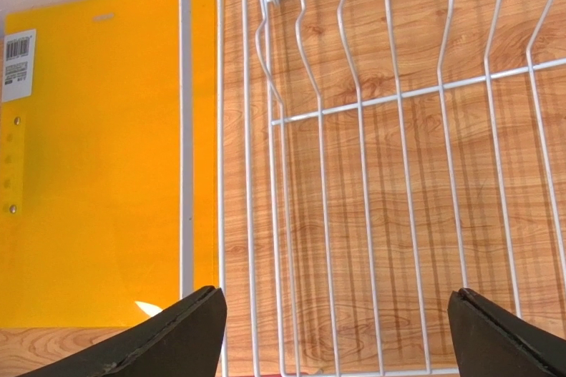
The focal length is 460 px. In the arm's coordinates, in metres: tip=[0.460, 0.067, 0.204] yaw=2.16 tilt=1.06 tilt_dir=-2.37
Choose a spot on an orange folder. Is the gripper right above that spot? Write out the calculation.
Orange folder: pixel (99, 181)
Going straight down, the gripper lands at: (419, 306)
Error right in the picture ≈ -0.286 m
Error up in the picture ≈ 0.116 m
Picture right, in the arm's axes = (cos(yaw), sin(yaw)) = (cos(2.16), sin(2.16)) = (-0.556, 0.831)
Picture up, in the arm's axes = (-sin(yaw), cos(yaw)) = (-0.831, -0.556)
Move = error right · picture right + error up · picture up = -0.286 · (-0.556, 0.831) + 0.116 · (-0.831, -0.556) = (0.063, -0.302) m
Target = tip + move = (0.460, 0.067) + (0.063, -0.302) = (0.523, -0.235) m
Length of the move = √(0.063² + (-0.302)²) = 0.309 m
Lined up (within 0.02 m)? 0.309 ≥ 0.02, so no
